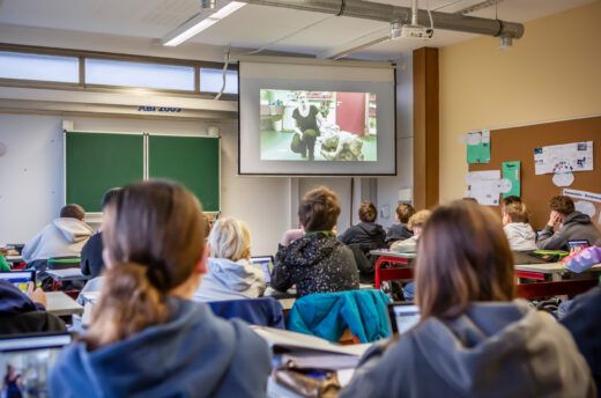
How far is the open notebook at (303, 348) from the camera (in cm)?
166.5
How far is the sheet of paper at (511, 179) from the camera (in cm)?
723.8
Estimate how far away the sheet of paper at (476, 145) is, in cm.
767.6
